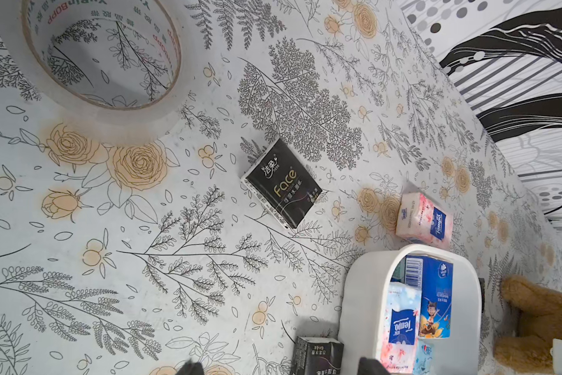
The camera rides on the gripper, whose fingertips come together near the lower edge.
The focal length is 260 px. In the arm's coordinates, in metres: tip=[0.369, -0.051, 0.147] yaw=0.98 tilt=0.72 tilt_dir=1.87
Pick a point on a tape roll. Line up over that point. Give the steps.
Tape roll: at (101, 56)
Spot straight below the gripper: (195, 298)
Error right in the image ≈ -0.069 m
Error up in the image ≈ 0.168 m
Image right, in the arm's axes = (cos(yaw), sin(yaw)) = (cos(0.98), sin(0.98)) = (0.557, 0.830)
Image up, in the arm's axes = (-sin(yaw), cos(yaw)) = (-0.830, 0.557)
Move = error right × image right + error up × image up = -0.069 × (0.557, 0.830) + 0.168 × (-0.830, 0.557) = (-0.178, 0.036) m
Target = tip + move = (0.369, -0.051) + (-0.178, 0.036) = (0.191, -0.015) m
Length of the move = √((-0.178)² + 0.036²) = 0.182 m
Already lined up (within 0.02 m)? 0.182 ≥ 0.02, so no
